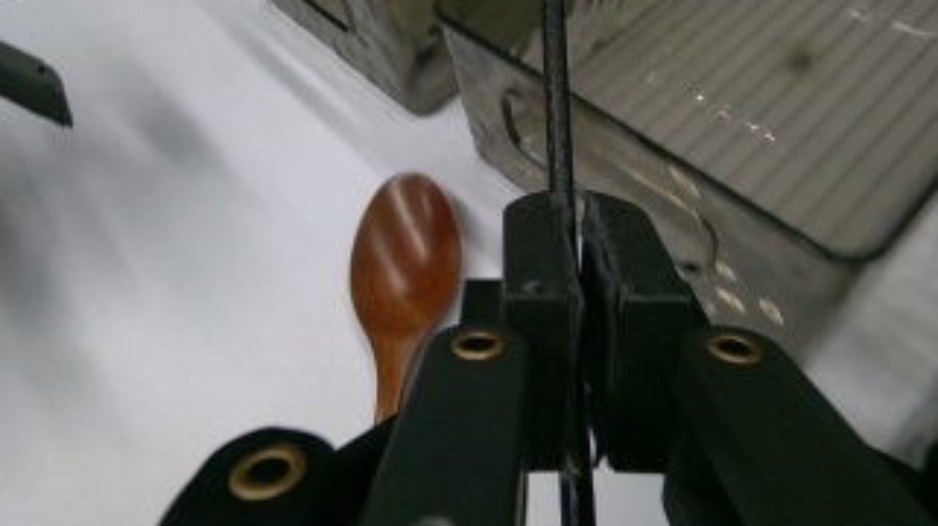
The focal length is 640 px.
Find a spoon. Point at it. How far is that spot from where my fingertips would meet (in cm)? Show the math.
Where the fingertips would meet: pixel (555, 232), depth ≈ 11.2 cm
Spoon: pixel (407, 246), depth ≈ 22.8 cm
Ahead = object depth − fingertip depth = 22.8 − 11.2 = 11.6 cm
Right of the fingertips ≈ -4.4 cm
Down from the fingertips ≈ 1.2 cm
Total distance = √(ahead² + right² + down²) = √(11.6² + (-4.4)² + 1.2²) = 12.5 cm
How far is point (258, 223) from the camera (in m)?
0.268
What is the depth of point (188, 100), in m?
0.321
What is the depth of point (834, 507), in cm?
4.8
